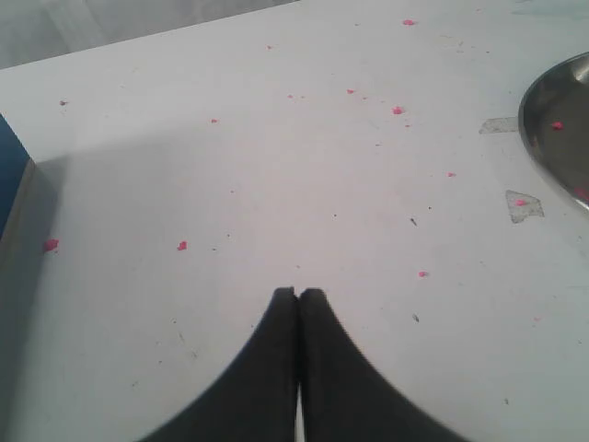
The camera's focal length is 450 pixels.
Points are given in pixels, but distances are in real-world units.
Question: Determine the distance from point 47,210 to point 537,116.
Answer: About 42.0 centimeters.

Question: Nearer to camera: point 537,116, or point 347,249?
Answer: Point 347,249 is the nearer one.

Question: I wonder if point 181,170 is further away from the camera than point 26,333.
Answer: Yes.

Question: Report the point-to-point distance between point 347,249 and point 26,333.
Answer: Around 22.7 centimeters, point to point.

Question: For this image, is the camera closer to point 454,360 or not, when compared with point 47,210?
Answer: Yes.

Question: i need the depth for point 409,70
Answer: About 46.2 centimeters from the camera.

